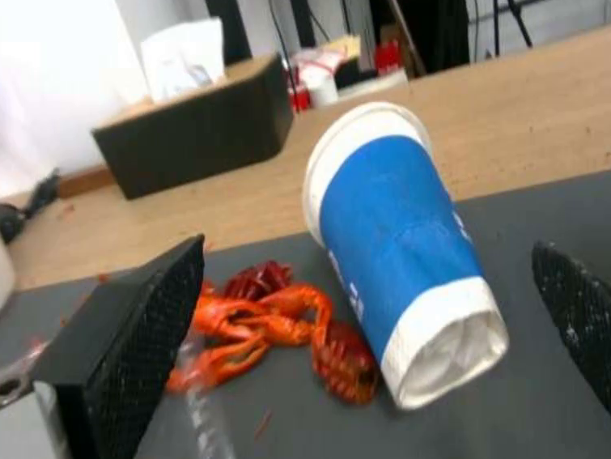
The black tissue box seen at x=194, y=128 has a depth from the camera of 47.8 centimetres.
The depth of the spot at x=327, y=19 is 148.1 centimetres.
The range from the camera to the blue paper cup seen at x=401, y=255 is 19.0 centimetres.
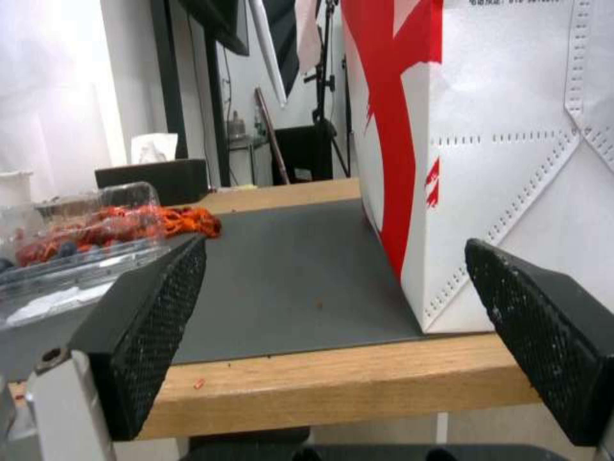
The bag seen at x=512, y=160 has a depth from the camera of 19.4 centimetres.
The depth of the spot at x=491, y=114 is 18.9 centimetres.
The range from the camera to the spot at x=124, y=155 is 83.0 centimetres.
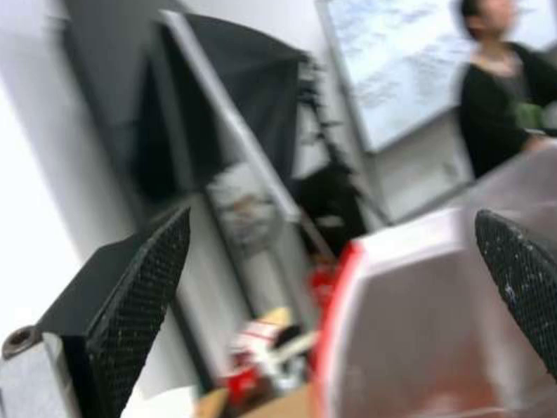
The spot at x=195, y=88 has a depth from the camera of 123.6 centimetres.
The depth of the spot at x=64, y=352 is 7.5 centimetres.
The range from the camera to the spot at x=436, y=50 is 225.5 centimetres.
